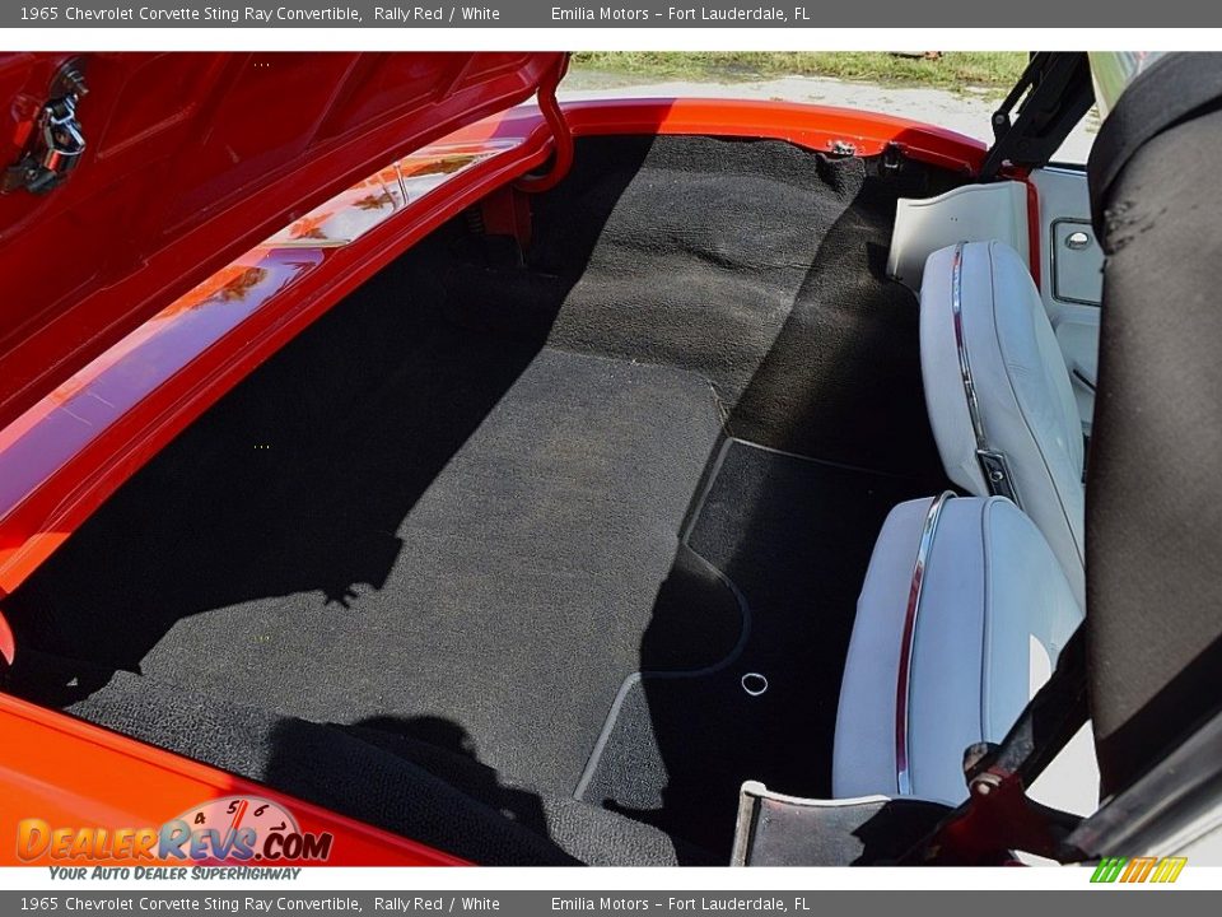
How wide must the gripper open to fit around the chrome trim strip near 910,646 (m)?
It measures about 0.02 m.
